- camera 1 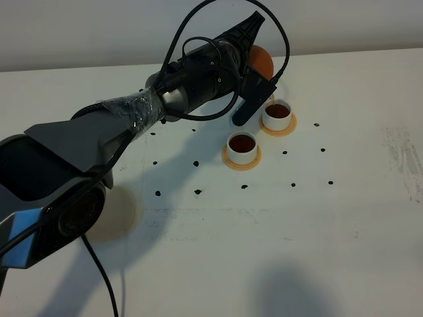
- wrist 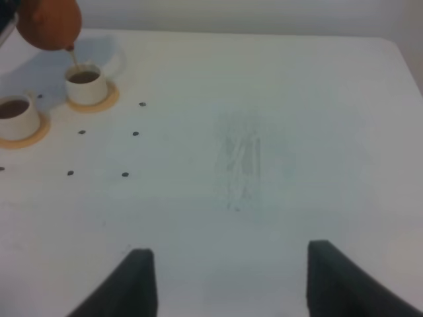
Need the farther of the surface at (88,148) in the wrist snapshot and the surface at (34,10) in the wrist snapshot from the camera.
The surface at (88,148) in the wrist snapshot.
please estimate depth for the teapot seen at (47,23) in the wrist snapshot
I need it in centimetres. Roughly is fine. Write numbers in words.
Forty-four centimetres.
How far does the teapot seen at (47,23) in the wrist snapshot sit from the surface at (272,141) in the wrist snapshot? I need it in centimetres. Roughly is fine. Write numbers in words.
Twenty-nine centimetres.
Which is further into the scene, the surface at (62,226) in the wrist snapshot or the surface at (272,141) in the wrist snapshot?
The surface at (272,141) in the wrist snapshot.
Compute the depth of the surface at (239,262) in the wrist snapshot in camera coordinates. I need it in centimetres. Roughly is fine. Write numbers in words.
Thirty-nine centimetres.
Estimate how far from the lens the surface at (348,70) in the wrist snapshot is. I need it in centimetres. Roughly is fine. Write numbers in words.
Sixty-one centimetres.
